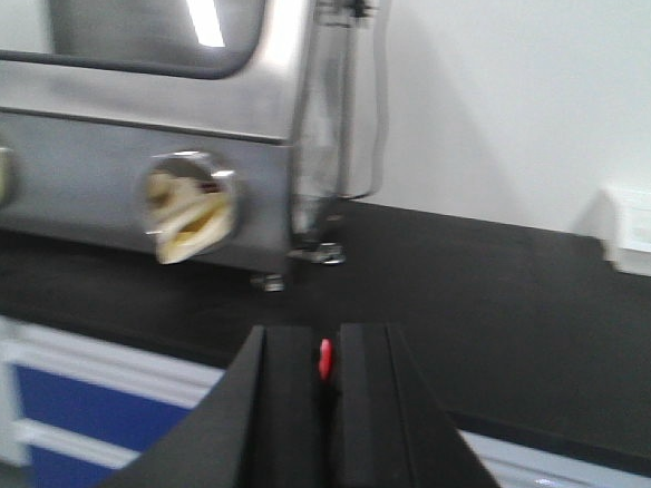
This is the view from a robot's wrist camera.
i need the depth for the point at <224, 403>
9.7 cm, roughly.
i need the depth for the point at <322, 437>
9.3 cm, roughly.
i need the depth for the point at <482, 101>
115.2 cm, roughly.
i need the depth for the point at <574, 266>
98.8 cm, roughly.
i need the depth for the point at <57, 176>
81.5 cm, roughly.
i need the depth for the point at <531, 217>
120.7 cm, roughly.
